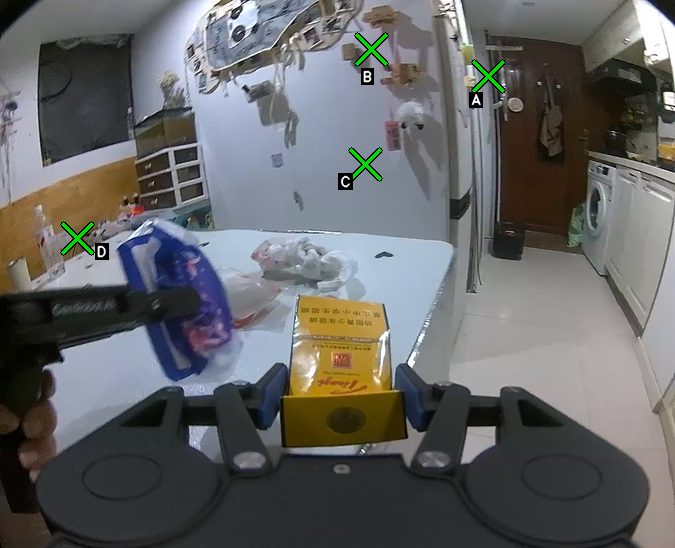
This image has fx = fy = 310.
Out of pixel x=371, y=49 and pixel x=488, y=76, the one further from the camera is pixel x=488, y=76.
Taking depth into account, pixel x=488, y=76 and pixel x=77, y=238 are 315.6cm apart.
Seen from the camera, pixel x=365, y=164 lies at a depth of 103.2cm.
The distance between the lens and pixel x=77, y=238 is 121.9cm.
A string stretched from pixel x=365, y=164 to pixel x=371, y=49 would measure 42.1cm.
